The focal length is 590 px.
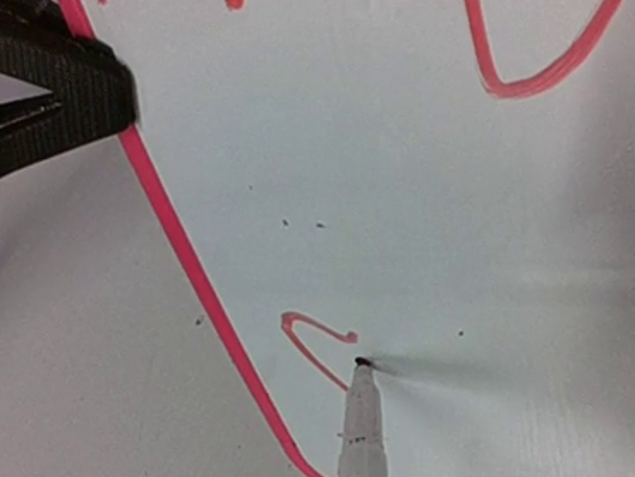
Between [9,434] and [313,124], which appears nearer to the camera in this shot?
[313,124]

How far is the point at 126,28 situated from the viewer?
11.2 centimetres

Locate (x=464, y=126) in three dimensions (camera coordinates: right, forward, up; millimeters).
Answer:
(23, 93, 18)

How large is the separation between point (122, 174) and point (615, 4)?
0.37 metres

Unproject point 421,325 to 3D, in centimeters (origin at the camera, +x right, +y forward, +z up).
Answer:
(2.3, 12.6, -1.9)

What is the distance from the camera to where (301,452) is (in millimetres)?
192

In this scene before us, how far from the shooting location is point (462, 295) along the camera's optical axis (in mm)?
116

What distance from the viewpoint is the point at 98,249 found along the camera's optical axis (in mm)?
371

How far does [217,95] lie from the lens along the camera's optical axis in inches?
4.42

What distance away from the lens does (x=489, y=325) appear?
0.384ft

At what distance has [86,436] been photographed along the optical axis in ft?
0.99

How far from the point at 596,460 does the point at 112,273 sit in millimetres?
301

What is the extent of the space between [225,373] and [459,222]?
7.83 inches

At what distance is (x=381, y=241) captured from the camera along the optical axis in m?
0.12

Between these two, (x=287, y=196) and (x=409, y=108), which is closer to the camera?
(x=409, y=108)

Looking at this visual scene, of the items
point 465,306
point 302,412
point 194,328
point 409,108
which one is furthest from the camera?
point 194,328

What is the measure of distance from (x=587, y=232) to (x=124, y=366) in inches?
10.88

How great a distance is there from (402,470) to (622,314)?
0.10 m

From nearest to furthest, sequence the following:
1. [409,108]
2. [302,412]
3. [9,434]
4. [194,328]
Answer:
[409,108] < [302,412] < [194,328] < [9,434]

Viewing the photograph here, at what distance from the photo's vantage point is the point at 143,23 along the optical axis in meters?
0.11

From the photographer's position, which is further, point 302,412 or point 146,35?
point 302,412

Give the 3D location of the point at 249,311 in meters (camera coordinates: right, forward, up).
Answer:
(-0.018, 0.153, -0.019)

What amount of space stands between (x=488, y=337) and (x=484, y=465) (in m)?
0.05
